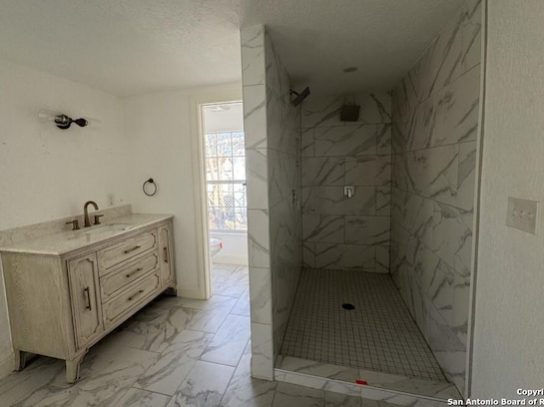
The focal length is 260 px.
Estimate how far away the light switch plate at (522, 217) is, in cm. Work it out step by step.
Edges: (524, 198), (520, 230)
Real size ≈ 11.8 cm
Apparent size = √((524 − 520)² + (230 − 198)²) = 32 px
Distance = focal length × real size / apparent size = 260 × 11.8 / 32 = 95.9 cm
